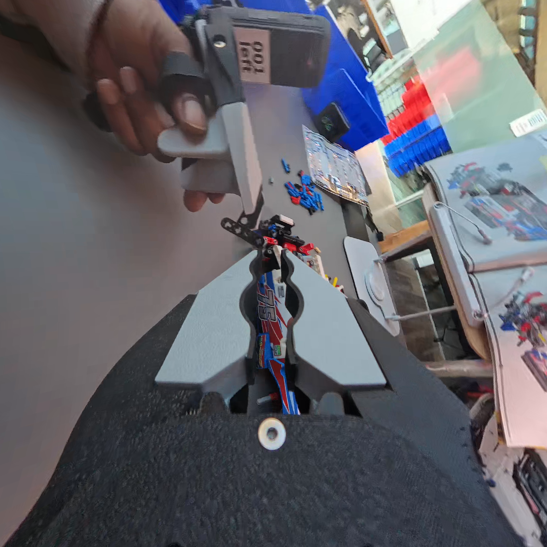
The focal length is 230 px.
1. Which one is more in the foreground, the spot at (377, 195) or the spot at (226, 322)? Answer in JSON.
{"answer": "spot at (226, 322)"}
2. Please give distance of the spot at (224, 324) from the spot at (97, 30). Report lengths in inches. Answer in JSON.
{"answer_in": 8.1}
3. the depth at the spot at (224, 324) (inches)? Answer in JSON.
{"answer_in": 3.2}
4. What distance separates the spot at (464, 265) from the camera (inches)? Answer in JSON.
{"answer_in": 13.8}
5. Need to know if the spot at (60, 85) is further from the camera than the spot at (97, 30). Answer in JSON.
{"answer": true}
